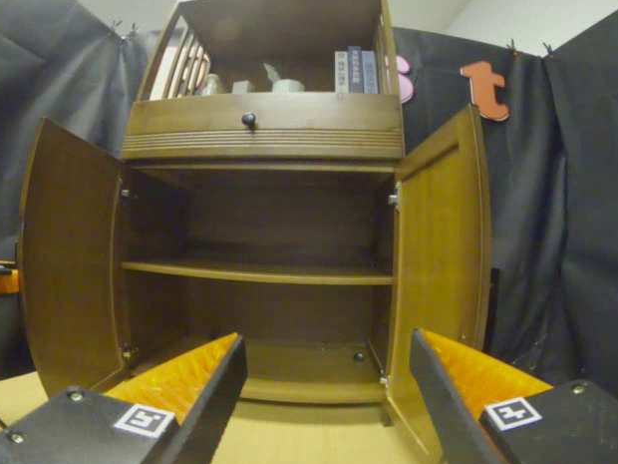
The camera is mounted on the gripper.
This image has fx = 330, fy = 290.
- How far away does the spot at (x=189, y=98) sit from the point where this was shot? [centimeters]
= 56.4
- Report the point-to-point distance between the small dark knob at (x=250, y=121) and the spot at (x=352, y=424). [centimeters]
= 72.7
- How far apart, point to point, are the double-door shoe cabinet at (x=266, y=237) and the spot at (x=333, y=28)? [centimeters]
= 76.5
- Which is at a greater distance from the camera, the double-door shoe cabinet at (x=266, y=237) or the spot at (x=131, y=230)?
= double-door shoe cabinet at (x=266, y=237)
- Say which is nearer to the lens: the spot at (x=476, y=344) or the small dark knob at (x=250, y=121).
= spot at (x=476, y=344)
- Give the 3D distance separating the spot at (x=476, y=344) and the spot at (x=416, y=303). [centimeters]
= 18.8
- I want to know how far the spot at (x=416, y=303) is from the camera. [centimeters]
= 45.1
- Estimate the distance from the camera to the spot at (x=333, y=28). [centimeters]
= 79.8
